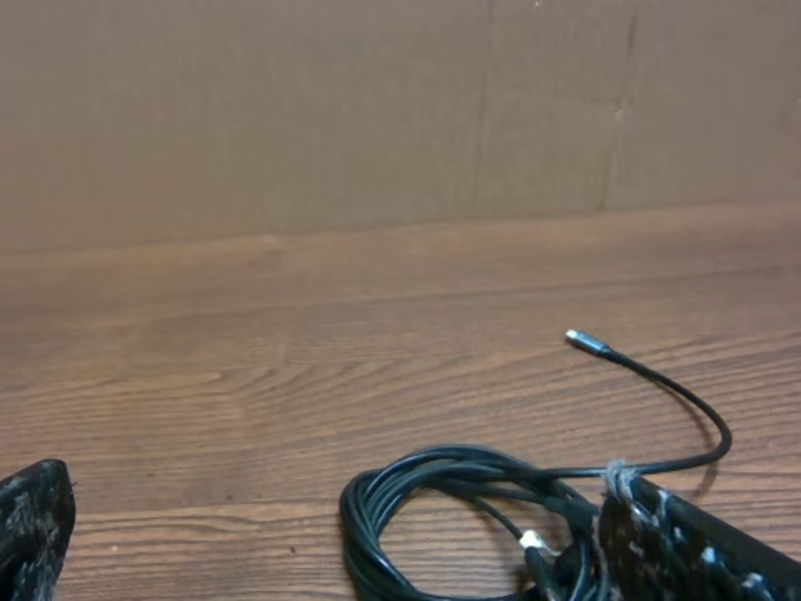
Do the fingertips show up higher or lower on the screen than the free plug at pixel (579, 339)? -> Lower
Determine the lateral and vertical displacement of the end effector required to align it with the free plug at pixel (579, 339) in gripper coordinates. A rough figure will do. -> 7 in to the right; 5 in down
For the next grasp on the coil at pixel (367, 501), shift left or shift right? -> Right
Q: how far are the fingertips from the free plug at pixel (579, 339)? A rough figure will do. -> Roughly 14 in
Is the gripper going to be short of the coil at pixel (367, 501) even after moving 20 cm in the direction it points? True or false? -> False
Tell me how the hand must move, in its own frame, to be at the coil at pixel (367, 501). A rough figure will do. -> 1 in to the right; 6 in down; 5 in forward
